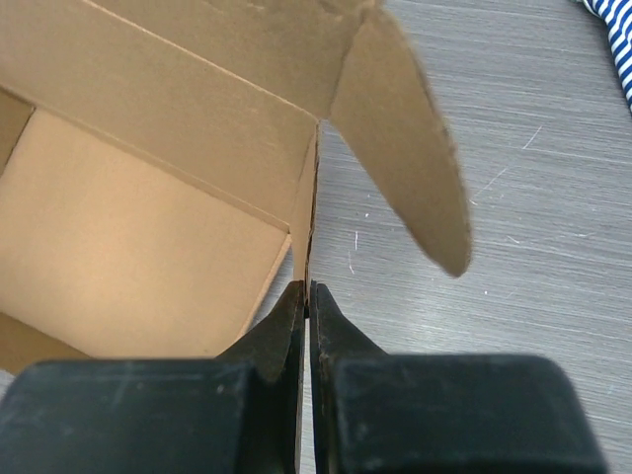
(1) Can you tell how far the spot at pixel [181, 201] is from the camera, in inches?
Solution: Roughly 13.8in
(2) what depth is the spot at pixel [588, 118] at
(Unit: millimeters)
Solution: Roughly 349mm
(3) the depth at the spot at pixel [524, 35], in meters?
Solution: Roughly 0.358m
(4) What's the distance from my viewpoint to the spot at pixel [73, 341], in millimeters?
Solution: Roughly 349mm
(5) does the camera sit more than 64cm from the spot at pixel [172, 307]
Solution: No
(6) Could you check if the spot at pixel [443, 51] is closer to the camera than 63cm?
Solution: Yes
